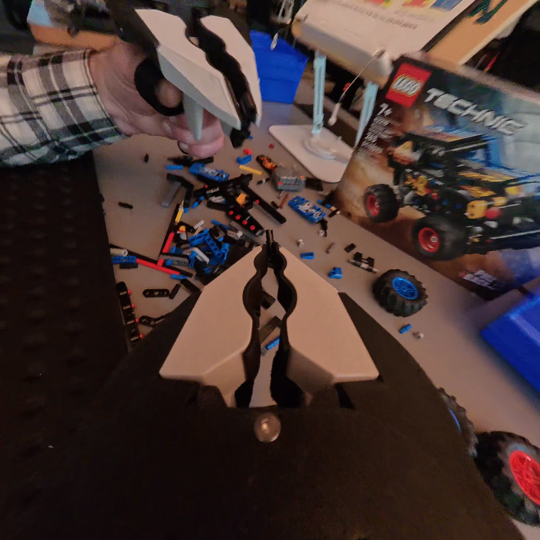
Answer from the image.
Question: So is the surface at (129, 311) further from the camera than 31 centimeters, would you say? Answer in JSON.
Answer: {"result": false}

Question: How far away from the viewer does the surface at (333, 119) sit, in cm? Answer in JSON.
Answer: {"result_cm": 34.4}

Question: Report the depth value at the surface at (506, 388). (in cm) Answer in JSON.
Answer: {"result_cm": 23.7}

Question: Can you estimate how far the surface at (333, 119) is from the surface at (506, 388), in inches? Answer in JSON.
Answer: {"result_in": 15.7}

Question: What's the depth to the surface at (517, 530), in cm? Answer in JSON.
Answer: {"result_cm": 4.0}

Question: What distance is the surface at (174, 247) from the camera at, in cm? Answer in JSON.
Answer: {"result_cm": 25.0}

